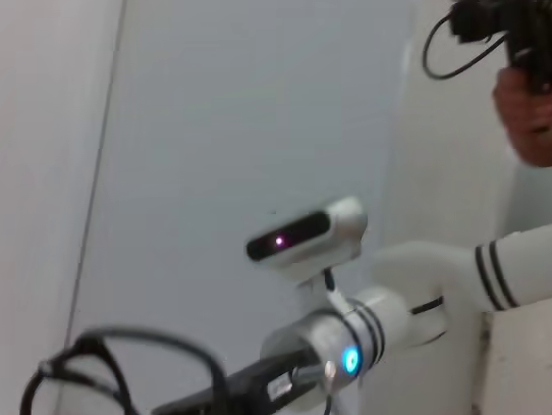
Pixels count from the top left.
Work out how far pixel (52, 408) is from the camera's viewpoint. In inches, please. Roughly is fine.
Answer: 32 in.
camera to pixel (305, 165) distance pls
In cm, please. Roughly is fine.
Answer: 78 cm.
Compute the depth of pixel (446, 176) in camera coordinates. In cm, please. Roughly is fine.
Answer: 187 cm.
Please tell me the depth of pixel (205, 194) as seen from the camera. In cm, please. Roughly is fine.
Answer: 81 cm.
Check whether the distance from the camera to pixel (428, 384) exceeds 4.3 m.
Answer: No.
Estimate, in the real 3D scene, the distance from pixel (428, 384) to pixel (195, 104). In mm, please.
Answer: 1315 mm.
